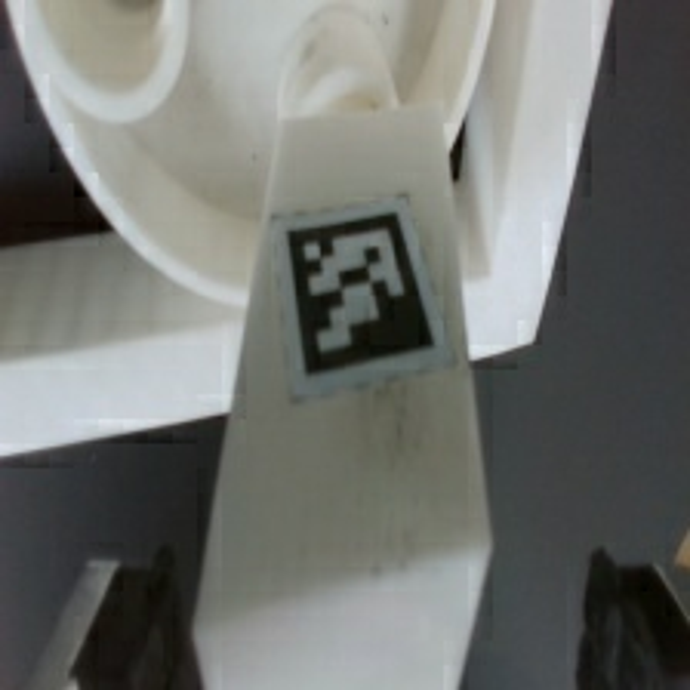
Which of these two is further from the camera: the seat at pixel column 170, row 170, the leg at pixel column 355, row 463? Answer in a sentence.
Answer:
Comparing the leg at pixel column 355, row 463 and the seat at pixel column 170, row 170, the more distant object is the seat.
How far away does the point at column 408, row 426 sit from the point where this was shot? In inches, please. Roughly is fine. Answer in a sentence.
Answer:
The point at column 408, row 426 is at a depth of 3 in.
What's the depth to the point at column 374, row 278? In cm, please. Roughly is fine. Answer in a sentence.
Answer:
Measured from the camera, the point at column 374, row 278 is 8 cm away.
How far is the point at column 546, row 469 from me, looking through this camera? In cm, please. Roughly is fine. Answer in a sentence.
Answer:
The camera is separated from the point at column 546, row 469 by 24 cm.
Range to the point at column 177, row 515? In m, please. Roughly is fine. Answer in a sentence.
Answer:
In this image, the depth of the point at column 177, row 515 is roughly 0.21 m.
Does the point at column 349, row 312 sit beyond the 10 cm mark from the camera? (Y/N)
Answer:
N.
